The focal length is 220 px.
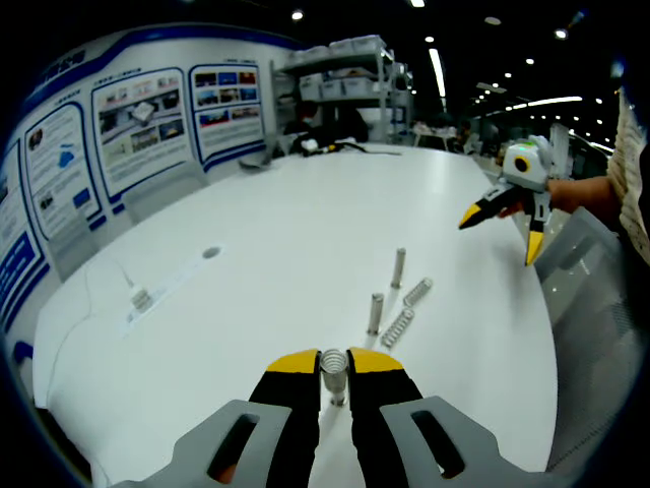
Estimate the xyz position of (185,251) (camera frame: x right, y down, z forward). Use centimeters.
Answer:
(-31.0, 0.5, 39.7)

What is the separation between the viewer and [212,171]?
6.333 feet

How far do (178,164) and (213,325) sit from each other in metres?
2.035

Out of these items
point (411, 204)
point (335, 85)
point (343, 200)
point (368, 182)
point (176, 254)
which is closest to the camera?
point (176, 254)

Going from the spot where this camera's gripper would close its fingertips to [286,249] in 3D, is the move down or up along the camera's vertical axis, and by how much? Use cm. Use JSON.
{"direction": "up", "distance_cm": 5.8}

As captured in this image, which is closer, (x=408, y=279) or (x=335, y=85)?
(x=408, y=279)

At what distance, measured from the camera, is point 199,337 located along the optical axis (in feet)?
0.726

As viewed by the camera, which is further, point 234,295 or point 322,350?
point 234,295

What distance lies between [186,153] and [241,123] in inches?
29.72

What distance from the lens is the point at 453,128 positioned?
4413mm

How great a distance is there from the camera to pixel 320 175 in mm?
780

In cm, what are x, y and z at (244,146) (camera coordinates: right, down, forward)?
(-96.4, -118.4, 216.6)

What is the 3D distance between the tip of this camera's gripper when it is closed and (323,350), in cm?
10.5

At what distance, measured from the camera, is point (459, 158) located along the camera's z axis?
1156mm

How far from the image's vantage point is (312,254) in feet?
1.167

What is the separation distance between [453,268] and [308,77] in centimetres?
306.0

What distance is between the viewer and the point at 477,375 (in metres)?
0.153

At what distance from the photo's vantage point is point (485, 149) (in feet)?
14.420

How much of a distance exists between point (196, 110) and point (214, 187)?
1487 mm

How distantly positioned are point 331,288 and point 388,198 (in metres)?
0.349

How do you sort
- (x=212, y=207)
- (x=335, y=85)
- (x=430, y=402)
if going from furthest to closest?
(x=335, y=85), (x=212, y=207), (x=430, y=402)

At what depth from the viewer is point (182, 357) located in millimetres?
194

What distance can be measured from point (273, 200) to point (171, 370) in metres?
0.498

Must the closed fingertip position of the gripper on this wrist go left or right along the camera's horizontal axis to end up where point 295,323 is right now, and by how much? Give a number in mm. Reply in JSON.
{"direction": "left", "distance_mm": 42}

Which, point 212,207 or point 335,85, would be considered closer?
point 212,207

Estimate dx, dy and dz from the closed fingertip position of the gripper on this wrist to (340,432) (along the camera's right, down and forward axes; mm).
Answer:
(8, 97, 18)

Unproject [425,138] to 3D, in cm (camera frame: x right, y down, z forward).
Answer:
(248.7, -281.9, 458.5)
